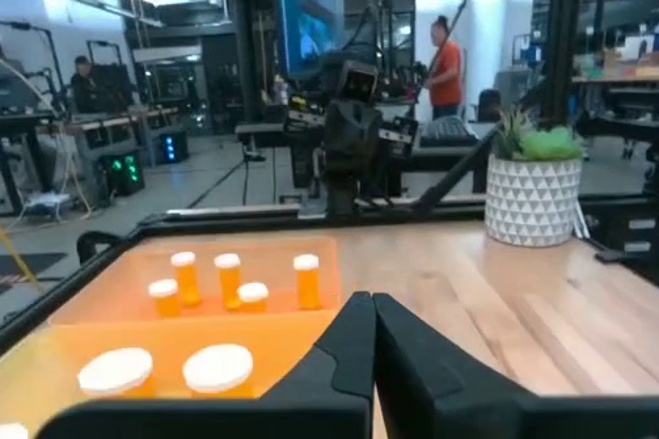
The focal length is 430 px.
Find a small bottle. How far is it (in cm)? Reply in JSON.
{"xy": [184, 257], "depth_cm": 48.8}
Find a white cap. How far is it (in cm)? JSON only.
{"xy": [219, 366], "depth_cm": 28.0}
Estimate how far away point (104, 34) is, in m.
4.808
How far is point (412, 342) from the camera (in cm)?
7.7
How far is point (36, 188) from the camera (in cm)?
385.9
